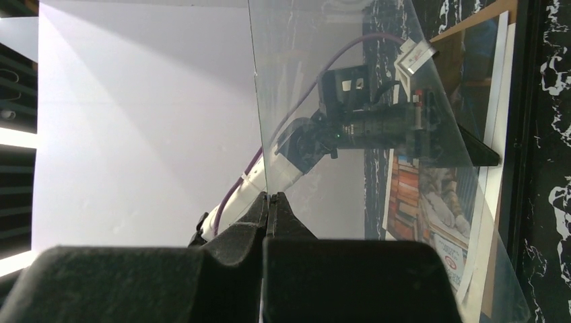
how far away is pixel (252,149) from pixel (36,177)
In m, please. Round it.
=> About 0.62 metres.
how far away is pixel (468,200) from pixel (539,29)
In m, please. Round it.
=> About 0.21 metres.
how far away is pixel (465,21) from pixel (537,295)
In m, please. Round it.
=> About 0.37 metres.
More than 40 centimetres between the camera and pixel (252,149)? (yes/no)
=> Yes.
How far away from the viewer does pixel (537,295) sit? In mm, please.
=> About 310 millimetres.
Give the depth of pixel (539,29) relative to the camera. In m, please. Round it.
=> About 0.31 metres.
